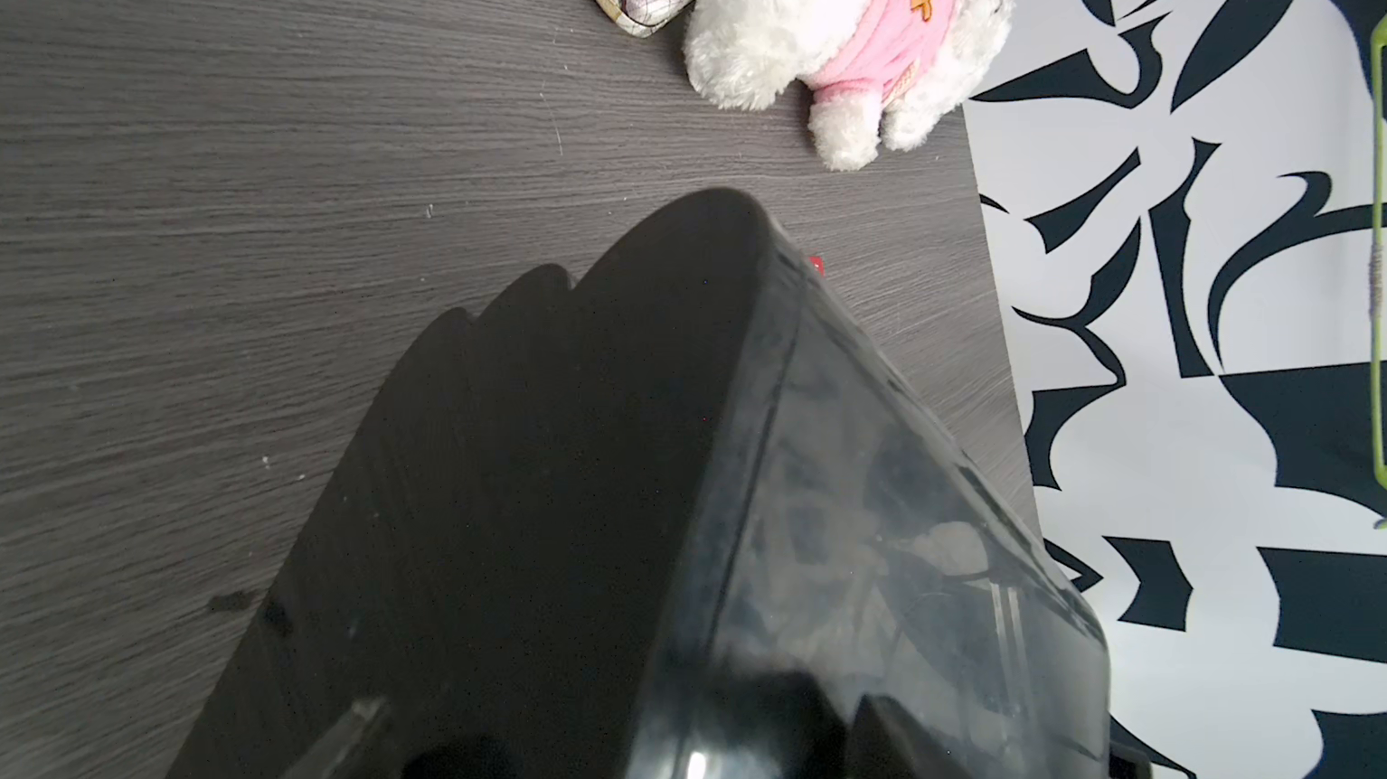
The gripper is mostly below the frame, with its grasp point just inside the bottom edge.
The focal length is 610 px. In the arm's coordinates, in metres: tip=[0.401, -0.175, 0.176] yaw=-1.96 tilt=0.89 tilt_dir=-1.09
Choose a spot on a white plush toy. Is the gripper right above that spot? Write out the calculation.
White plush toy: pixel (871, 9)
Where the gripper would land: (613, 736)
Offset right in the picture: about 0.275 m
Offset up in the picture: about 0.321 m
Picture right, in the arm's axes = (cos(yaw), sin(yaw)) = (cos(-1.96), sin(-1.96)) = (-0.379, -0.925)
Picture up, in the arm's axes = (-sin(yaw), cos(yaw)) = (0.925, -0.379)
Move = offset right * picture right + offset up * picture up = 0.275 * (-0.379, -0.925) + 0.321 * (0.925, -0.379) = (0.193, -0.376) m
Target = tip + move = (0.401, -0.175) + (0.193, -0.376) = (0.594, -0.551) m
Length of the move = sqrt(0.193^2 + (-0.376)^2) = 0.423 m
Lined up (within 0.02 m)? 0.423 >= 0.02, so no
